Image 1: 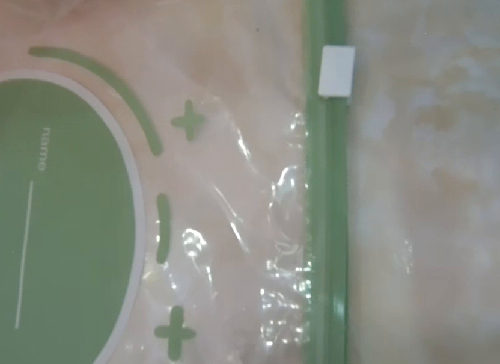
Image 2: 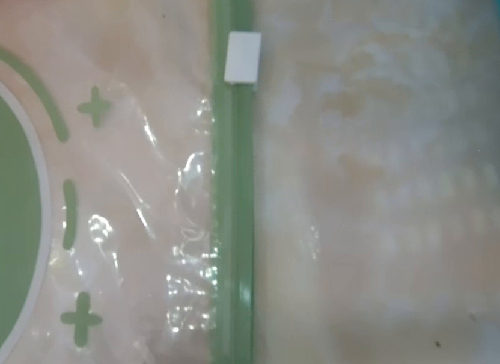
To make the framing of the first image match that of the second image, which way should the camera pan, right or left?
right
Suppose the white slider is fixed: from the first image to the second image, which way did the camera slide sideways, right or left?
right
